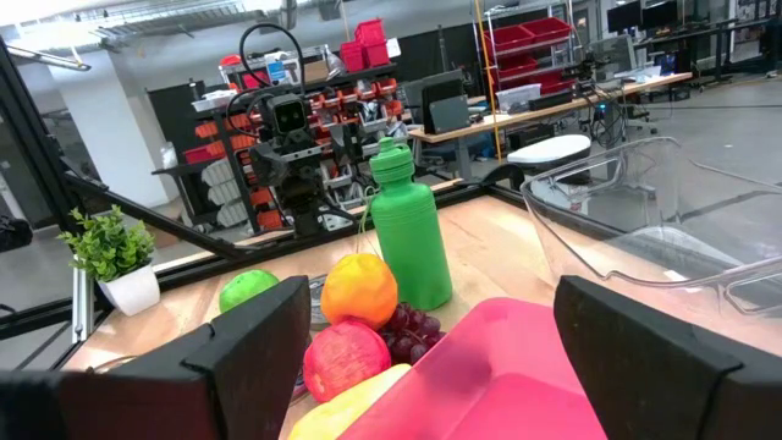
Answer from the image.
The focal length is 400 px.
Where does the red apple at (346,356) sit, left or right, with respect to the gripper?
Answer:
Left
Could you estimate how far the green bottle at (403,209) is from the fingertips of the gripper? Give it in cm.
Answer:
About 30.3cm
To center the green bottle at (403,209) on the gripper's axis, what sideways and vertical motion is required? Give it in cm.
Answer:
Left: 0.1cm / down: 7.5cm
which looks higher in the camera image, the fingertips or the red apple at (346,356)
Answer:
The fingertips
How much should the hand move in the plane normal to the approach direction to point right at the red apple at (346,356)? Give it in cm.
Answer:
Left: 4.7cm / down: 14.6cm
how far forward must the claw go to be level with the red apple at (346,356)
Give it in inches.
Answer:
About 6.0in
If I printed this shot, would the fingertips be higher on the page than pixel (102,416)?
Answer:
Yes
